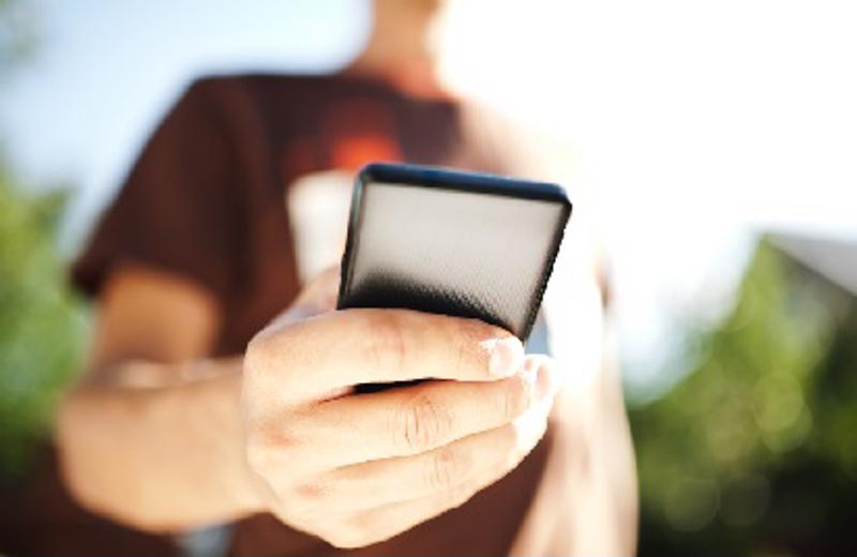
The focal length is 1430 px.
| Euclidean pixel x=461, y=456–the black smartphone at x=451, y=244 | 2.9 in |
| distance camera to the black smartphone at x=451, y=244 | 17.4 in |
| pixel x=517, y=189 distance from lens | 16.5 in |
| distance from camera to pixel x=406, y=457 | 18.4 in |
| distance camera to pixel x=106, y=452 | 24.9 in |
| pixel x=461, y=456 distance from lens | 18.5 in |
| Euclidean pixel x=106, y=452–pixel x=517, y=189 | 11.5 in |
